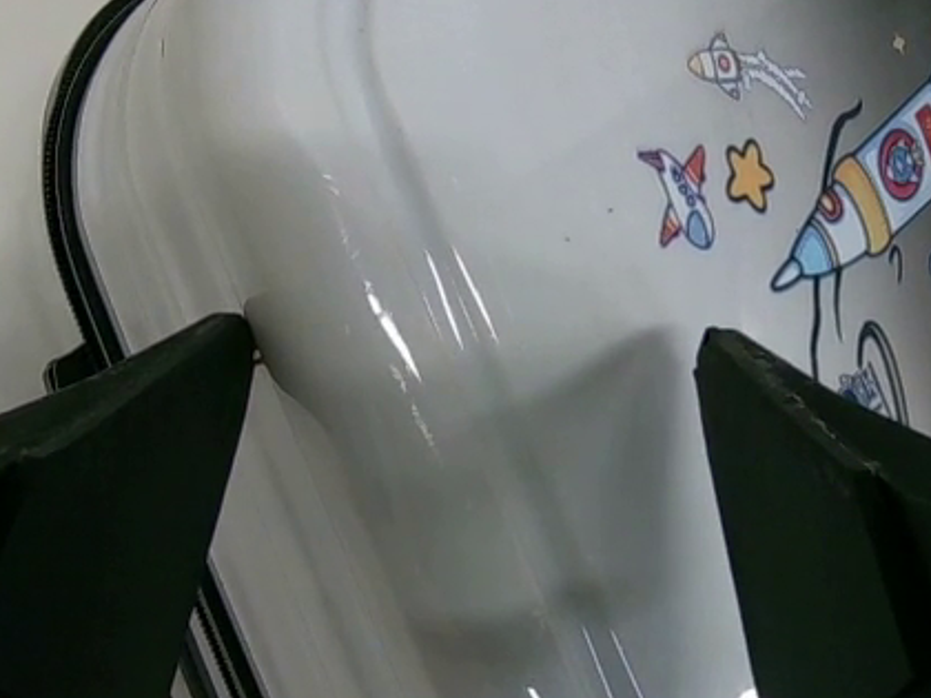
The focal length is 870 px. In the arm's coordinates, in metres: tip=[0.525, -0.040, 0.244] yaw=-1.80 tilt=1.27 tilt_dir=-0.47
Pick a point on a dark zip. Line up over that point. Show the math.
Dark zip: pixel (229, 672)
Going straight down, the gripper lands at: (462, 346)
Offset right in the picture ≈ -0.012 m
Offset up in the picture ≈ -0.058 m
Picture right, in the arm's axes = (cos(yaw), sin(yaw)) = (cos(-1.80), sin(-1.80)) = (-0.227, -0.974)
Picture up, in the arm's axes = (-sin(yaw), cos(yaw)) = (0.974, -0.227)
Move = offset right × picture right + offset up × picture up = -0.012 × (-0.227, -0.974) + (-0.058) × (0.974, -0.227) = (-0.054, 0.025) m
Target = tip + move = (0.525, -0.040) + (-0.054, 0.025) = (0.471, -0.015) m
Distance to move = √((-0.054)² + 0.025²) = 0.060 m
Already lined up (within 0.02 m)? 0.060 ≥ 0.02, so no
